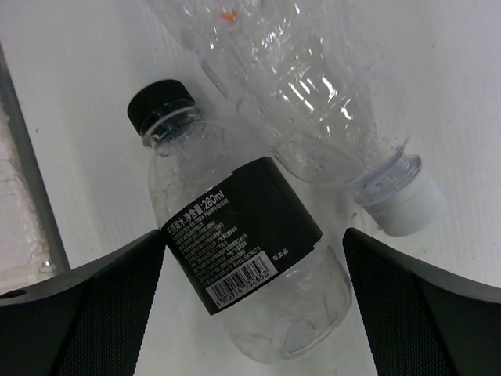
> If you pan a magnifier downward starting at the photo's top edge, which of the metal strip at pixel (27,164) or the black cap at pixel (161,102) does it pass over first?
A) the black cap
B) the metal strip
A
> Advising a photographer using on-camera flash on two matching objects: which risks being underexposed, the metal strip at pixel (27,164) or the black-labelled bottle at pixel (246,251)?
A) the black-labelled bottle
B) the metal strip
B
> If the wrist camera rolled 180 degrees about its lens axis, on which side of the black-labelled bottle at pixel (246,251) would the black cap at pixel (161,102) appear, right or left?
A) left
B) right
B
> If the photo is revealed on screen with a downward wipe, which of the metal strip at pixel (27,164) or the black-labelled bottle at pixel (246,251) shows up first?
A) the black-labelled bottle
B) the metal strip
B
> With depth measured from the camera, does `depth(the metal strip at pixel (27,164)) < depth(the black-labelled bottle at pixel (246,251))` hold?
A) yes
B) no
B
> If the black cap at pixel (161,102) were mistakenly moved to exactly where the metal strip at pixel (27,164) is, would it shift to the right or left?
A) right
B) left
B
